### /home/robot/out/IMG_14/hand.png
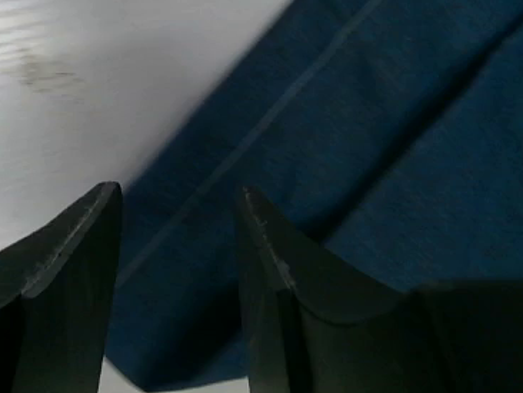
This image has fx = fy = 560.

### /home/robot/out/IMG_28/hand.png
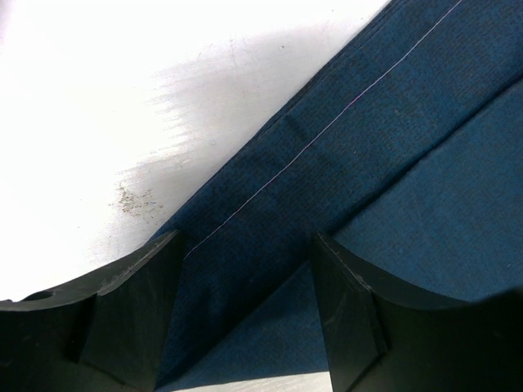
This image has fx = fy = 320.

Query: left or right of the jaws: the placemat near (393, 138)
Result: right
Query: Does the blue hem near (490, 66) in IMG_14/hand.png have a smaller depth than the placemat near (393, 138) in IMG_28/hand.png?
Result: no
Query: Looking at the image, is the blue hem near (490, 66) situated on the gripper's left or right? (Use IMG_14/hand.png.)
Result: right
